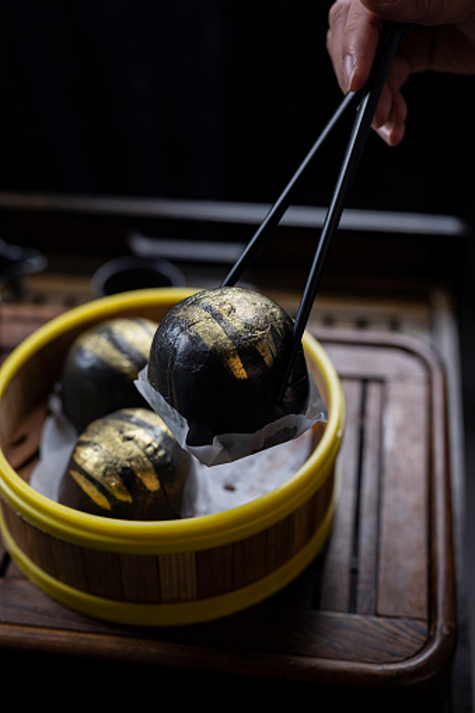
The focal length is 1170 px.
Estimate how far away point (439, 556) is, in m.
0.57
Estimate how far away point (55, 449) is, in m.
0.60
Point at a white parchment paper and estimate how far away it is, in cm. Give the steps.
Location: (236, 441)
Endpoints: (166, 423), (325, 421)
Span in pixels = sqrt((325 - 166)^2 + (423 - 421)^2) = 159 px
Physical span ≈ 6.6 cm
Distance = focal length * physical span / span in pixels = 1170 * 6.6 / 159 = 48.6 cm
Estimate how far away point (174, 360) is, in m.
0.47
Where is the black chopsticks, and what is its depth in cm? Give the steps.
Location: (339, 188)
Endpoints: (280, 396), (395, 23)
Span in pixels = sqrt((395 - 280)^2 + (396 - 23)^2) = 390 px
Physical span ≈ 15.7 cm
Distance = focal length * physical span / span in pixels = 1170 * 15.7 / 390 = 47.1 cm
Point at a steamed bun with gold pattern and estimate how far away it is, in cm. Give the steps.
Location: (226, 364)
Endpoints: (160, 323), (304, 410)
Span in pixels = sqrt((304 - 160)^2 + (410 - 323)^2) = 168 px
Physical span ≈ 6.8 cm
Distance = focal length * physical span / span in pixels = 1170 * 6.8 / 168 = 47.4 cm
